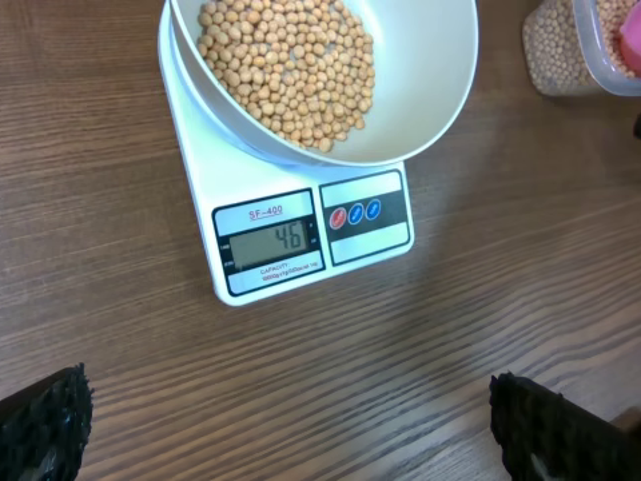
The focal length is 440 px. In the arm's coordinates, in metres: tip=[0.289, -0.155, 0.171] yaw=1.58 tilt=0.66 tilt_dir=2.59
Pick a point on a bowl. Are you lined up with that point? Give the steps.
Bowl: pixel (423, 31)
Going straight down, the gripper lands at: (185, 320)
Gap right in the picture ≈ 0.124 m
Gap up in the picture ≈ 0.176 m
Picture right, in the arm's axes = (cos(yaw), sin(yaw)) = (cos(1.58), sin(1.58)) = (-0.009, 1.000)
Picture up, in the arm's axes = (-sin(yaw), cos(yaw)) = (-1.000, -0.009)
Move = gap right × picture right + gap up × picture up = 0.124 × (-0.009, 1.000) + 0.176 × (-1.000, -0.009) = (-0.177, 0.122) m
Goal = tip + move = (0.289, -0.155) + (-0.177, 0.122) = (0.112, -0.033) m
Length of the move = √((-0.177)² + 0.122²) = 0.215 m
Lined up (within 0.02 m)? 0.215 ≥ 0.02, so no
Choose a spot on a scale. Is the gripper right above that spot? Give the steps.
Scale: pixel (302, 222)
Going straight down, the gripper lands at: (185, 320)
Gap right in the picture ≈ 0.068 m
Gap up in the picture ≈ 0.062 m
Picture right, in the arm's axes = (cos(yaw), sin(yaw)) = (cos(1.58), sin(1.58)) = (-0.009, 1.000)
Picture up, in the arm's axes = (-sin(yaw), cos(yaw)) = (-1.000, -0.009)
Move = gap right × picture right + gap up × picture up = 0.068 × (-0.009, 1.000) + 0.062 × (-1.000, -0.009) = (-0.063, 0.067) m
Goal = tip + move = (0.289, -0.155) + (-0.063, 0.067) = (0.226, -0.088) m
Length of the move = √((-0.063)² + 0.067²) = 0.092 m
Lined up (within 0.02 m)? 0.092 ≥ 0.02, so no
